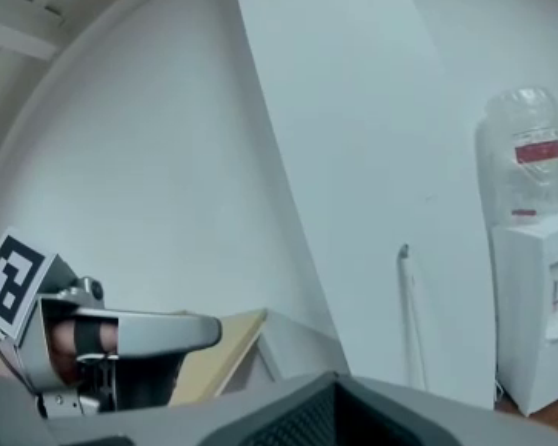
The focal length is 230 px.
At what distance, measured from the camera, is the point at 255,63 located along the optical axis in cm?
66.3

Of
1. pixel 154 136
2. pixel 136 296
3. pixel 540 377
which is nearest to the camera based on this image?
pixel 540 377

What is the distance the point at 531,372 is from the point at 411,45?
48.96 inches

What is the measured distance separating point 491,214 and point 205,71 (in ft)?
4.401

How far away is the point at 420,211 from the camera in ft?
1.835

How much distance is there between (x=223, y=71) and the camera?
94.0cm

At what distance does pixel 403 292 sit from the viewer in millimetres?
587

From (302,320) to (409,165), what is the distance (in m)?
0.751

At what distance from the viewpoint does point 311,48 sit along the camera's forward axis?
0.614m

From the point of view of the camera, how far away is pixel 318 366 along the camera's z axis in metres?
0.952

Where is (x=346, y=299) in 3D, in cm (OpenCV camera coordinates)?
(19.4, 22.5, 63.9)

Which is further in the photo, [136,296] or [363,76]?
[136,296]

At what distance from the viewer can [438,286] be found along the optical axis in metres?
0.552

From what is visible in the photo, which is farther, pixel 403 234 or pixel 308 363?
pixel 308 363

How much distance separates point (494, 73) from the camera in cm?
62.9

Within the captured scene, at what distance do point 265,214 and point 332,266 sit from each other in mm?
399

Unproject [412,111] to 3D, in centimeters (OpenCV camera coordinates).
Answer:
(35.0, -32.3, 54.8)

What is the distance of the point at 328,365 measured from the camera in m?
0.938

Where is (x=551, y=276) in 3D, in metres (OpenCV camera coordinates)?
(0.817, 0.140, 0.390)

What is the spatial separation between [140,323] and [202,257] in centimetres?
93.8

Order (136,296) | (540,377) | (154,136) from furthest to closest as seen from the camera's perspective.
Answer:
(136,296), (154,136), (540,377)

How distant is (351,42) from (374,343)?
3.036ft

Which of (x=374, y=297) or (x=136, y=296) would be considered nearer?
(x=374, y=297)
